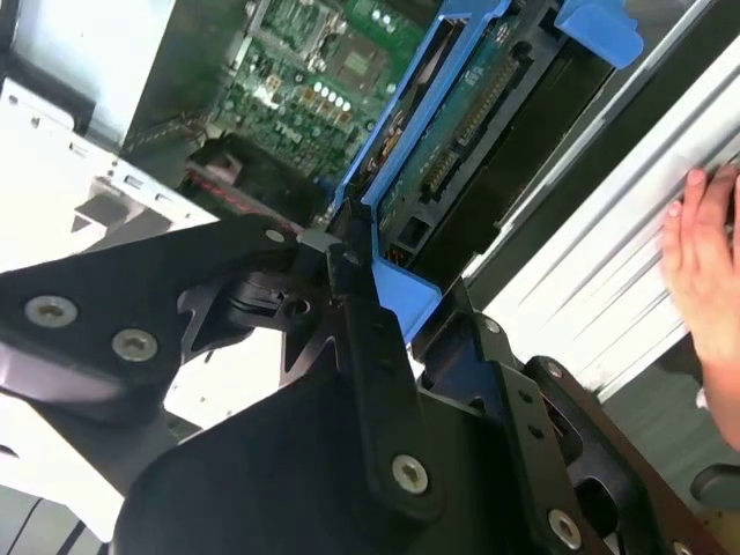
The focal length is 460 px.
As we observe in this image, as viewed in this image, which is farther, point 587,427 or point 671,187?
point 671,187

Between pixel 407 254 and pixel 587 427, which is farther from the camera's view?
pixel 407 254

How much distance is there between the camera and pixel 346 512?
62 millimetres

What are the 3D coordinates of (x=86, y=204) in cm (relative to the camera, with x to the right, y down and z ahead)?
(-28.5, -7.2, 46.1)

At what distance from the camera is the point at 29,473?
2.72 inches

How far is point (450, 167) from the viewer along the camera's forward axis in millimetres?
121

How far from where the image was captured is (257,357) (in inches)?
22.62

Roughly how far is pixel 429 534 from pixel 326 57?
1.302ft

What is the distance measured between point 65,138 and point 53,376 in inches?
11.22

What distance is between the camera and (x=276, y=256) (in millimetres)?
104

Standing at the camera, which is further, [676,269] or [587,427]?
[676,269]

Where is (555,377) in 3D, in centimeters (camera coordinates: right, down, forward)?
(4.7, 2.6, 11.5)

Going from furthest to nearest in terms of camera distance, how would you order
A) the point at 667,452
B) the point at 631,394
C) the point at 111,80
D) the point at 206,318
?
the point at 667,452 → the point at 631,394 → the point at 111,80 → the point at 206,318

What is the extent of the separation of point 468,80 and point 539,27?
23 millimetres

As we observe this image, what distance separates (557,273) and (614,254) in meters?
0.058

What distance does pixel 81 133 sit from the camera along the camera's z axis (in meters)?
0.288

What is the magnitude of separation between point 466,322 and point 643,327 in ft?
1.565

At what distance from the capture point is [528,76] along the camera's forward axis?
10.8 centimetres

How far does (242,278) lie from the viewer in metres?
0.100

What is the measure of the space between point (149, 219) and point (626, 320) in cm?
52.6

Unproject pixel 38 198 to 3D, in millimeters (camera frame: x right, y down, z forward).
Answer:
(-360, -84, 497)

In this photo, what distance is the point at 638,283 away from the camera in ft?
1.589

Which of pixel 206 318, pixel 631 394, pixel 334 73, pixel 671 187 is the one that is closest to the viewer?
pixel 206 318
